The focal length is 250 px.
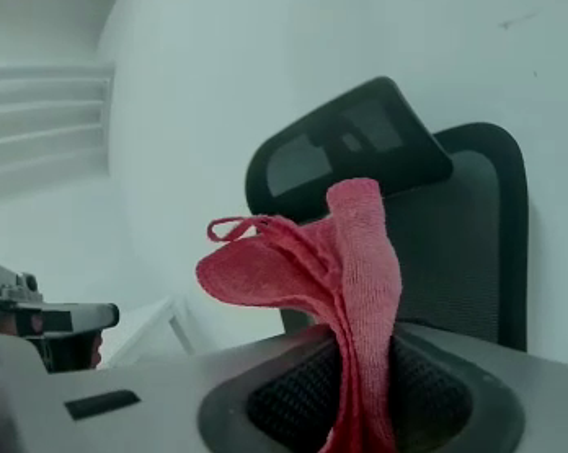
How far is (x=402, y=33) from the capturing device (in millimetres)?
337

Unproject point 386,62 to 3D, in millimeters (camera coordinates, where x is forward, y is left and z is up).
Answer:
(376, -172, 312)

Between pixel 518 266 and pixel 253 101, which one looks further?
pixel 253 101

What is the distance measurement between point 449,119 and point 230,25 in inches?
26.12

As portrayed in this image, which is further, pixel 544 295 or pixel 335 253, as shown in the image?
pixel 544 295

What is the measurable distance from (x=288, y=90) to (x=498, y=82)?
0.45 m

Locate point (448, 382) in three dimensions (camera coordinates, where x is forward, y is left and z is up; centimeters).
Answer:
(5.6, -4.4, -4.8)

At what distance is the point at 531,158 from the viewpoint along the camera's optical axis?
0.26 metres

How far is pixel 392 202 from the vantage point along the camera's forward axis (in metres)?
0.36

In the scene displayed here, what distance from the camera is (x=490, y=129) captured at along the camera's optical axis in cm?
23.4

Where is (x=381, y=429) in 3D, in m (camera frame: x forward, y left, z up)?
(0.087, -0.035, -0.091)

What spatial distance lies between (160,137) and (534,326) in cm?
134.4

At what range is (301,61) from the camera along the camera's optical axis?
19.58 inches

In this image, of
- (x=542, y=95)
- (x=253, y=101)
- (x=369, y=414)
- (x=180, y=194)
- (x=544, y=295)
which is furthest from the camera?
(x=180, y=194)

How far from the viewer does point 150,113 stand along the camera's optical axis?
1031mm

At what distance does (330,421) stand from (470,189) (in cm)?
33.3

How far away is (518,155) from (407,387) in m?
0.32

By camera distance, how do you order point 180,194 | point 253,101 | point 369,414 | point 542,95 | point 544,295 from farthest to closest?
point 180,194 > point 253,101 > point 544,295 > point 542,95 > point 369,414

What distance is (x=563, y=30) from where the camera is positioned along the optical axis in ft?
0.48

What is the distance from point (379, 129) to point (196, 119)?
2.305 feet

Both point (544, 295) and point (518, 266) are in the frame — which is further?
point (544, 295)

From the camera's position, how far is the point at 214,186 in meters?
0.83

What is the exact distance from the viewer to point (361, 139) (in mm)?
325
